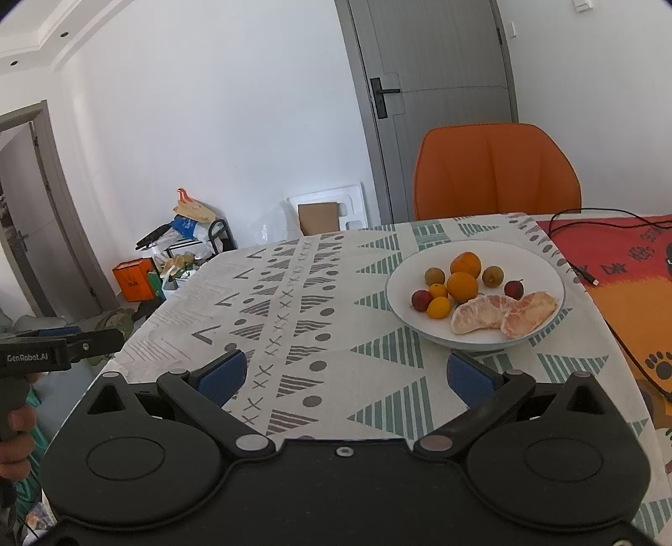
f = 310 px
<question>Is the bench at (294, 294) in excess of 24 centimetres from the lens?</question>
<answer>yes</answer>
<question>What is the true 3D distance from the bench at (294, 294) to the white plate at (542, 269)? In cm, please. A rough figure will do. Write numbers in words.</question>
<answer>thirty-three centimetres</answer>
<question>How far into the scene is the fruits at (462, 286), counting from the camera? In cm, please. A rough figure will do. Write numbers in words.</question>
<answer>thirty-four centimetres</answer>
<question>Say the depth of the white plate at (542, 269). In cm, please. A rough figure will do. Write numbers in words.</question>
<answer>thirty-two centimetres</answer>
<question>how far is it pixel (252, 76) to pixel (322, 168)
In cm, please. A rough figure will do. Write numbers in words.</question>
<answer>seventy-one centimetres</answer>
